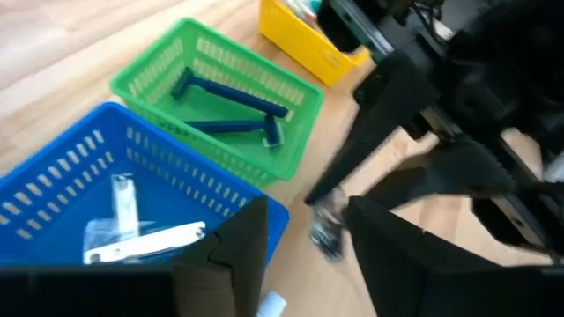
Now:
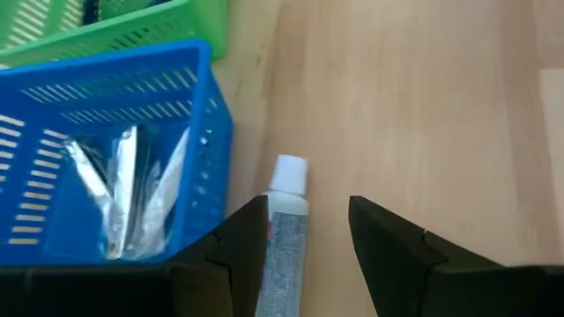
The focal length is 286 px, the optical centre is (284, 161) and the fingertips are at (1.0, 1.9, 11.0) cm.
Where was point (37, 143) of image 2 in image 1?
[96, 159]
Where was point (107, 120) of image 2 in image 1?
[148, 169]
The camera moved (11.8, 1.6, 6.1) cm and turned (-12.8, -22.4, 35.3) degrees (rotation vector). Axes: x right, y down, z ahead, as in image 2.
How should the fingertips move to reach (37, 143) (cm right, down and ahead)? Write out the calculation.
In image 1: (96, 159)
Lens distortion: small
Corrected for the turn = (96, 159) rotated by (12.8, 22.4, -35.3) degrees = (234, 165)
Disparity in x = 234 - 37 = 197 px
Pixels from centre = 234 - 284 = -50 px
Depth = (focal length · move right - pixels from centre · move ahead) / disparity = (286 · 11.8 - (-50) · 6.1) / 197 = (3374.8 - (-305)) / 197 = 3679.8 / 197 = 18.7 cm
Right of the camera ≈ -16.4 cm
Down from the camera ≈ -1.2 cm
From the fingertips = (right, down, depth) - fingertips = (-16.4, -1.2, 18.7) - (1.0, 1.9, 11.0) = (-17.4, -3.1, 7.7) cm
Would closing now pinch that exact spot? no
